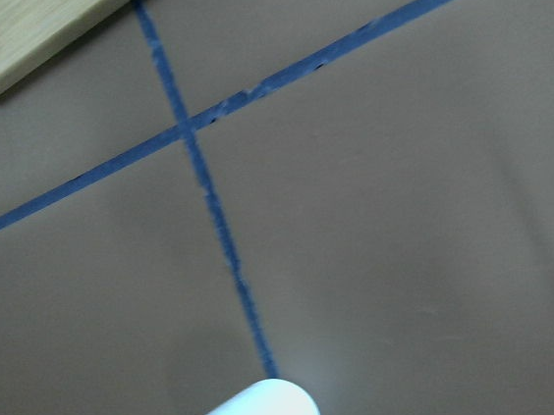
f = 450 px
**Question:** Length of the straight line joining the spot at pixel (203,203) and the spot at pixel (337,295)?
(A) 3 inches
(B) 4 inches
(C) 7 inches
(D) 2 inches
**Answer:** B

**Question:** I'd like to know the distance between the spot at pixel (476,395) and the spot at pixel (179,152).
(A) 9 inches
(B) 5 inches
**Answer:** A

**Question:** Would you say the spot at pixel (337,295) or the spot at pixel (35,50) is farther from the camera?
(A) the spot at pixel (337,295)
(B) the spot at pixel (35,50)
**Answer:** B

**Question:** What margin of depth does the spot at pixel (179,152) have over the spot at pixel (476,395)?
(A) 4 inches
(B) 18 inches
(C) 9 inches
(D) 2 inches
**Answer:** D

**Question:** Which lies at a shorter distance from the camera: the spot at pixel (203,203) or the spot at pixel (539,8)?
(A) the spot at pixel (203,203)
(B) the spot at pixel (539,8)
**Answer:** B

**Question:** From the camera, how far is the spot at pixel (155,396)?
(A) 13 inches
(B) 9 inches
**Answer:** A

